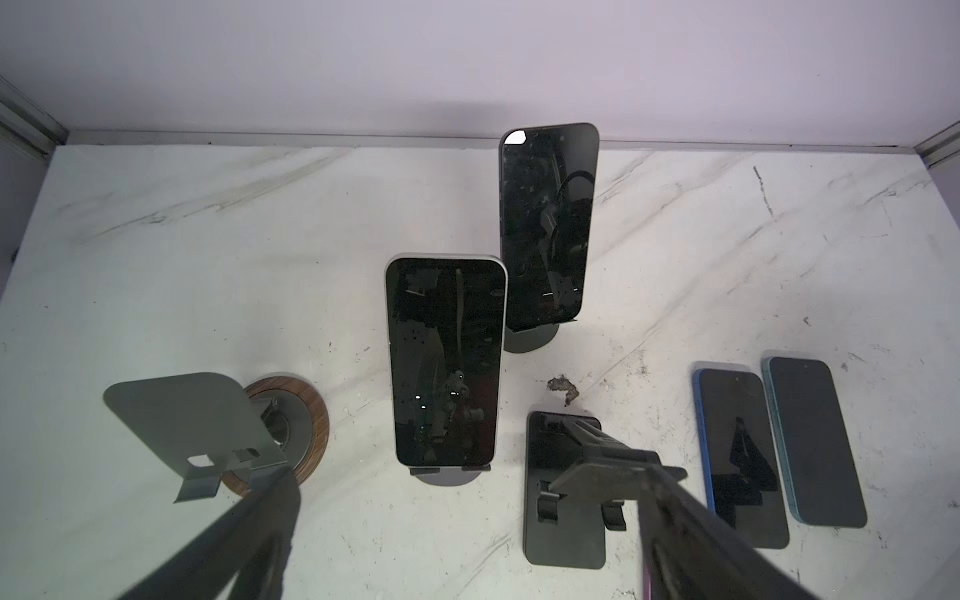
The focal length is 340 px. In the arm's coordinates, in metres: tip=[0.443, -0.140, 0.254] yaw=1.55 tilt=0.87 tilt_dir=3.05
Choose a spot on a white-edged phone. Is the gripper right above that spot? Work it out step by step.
White-edged phone: pixel (445, 364)
Where the gripper would land: (448, 464)
Error right in the picture ≈ -0.005 m
Error up in the picture ≈ 0.056 m
Picture right, in the arm's axes = (cos(yaw), sin(yaw)) = (cos(1.55), sin(1.55)) = (0.021, 1.000)
Picture up, in the arm's axes = (-sin(yaw), cos(yaw)) = (-1.000, 0.021)
Move = error right · picture right + error up · picture up = -0.005 · (0.021, 1.000) + 0.056 · (-1.000, 0.021) = (-0.056, -0.004) m
New position = tip + move = (0.443, -0.140) + (-0.056, -0.004) = (0.387, -0.144) m
Distance to move = √((-0.056)² + (-0.004)²) = 0.056 m
Lined up (within 0.02 m)? 0.056 ≥ 0.02, so no
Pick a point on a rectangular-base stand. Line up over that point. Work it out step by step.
Rectangular-base stand: pixel (564, 545)
Where the gripper would land: (448, 464)
Error right in the picture ≈ 0.102 m
Error up in the picture ≈ -0.063 m
Picture right, in the arm's axes = (cos(yaw), sin(yaw)) = (cos(1.55), sin(1.55)) = (0.021, 1.000)
Picture up, in the arm's axes = (-sin(yaw), cos(yaw)) = (-1.000, 0.021)
Move = error right · picture right + error up · picture up = 0.102 · (0.021, 1.000) + (-0.063) · (-1.000, 0.021) = (0.065, 0.101) m
New position = tip + move = (0.443, -0.140) + (0.065, 0.101) = (0.508, -0.039) m
Distance to move = √(0.065² + 0.101²) = 0.120 m
Lined up to begin with (within 0.02 m)? 0.120 ≥ 0.02, so no
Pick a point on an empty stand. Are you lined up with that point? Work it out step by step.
Empty stand: pixel (193, 420)
Where the gripper would land: (448, 464)
Error right in the picture ≈ -0.151 m
Error up in the picture ≈ 0.025 m
Picture right, in the arm's axes = (cos(yaw), sin(yaw)) = (cos(1.55), sin(1.55)) = (0.021, 1.000)
Picture up, in the arm's axes = (-sin(yaw), cos(yaw)) = (-1.000, 0.021)
Move = error right · picture right + error up · picture up = -0.151 · (0.021, 1.000) + 0.025 · (-1.000, 0.021) = (-0.028, -0.150) m
New position = tip + move = (0.443, -0.140) + (-0.028, -0.150) = (0.415, -0.290) m
Distance to move = √((-0.028)² + (-0.150)²) = 0.153 m
Lined up (within 0.02 m)? 0.153 ≥ 0.02, so no
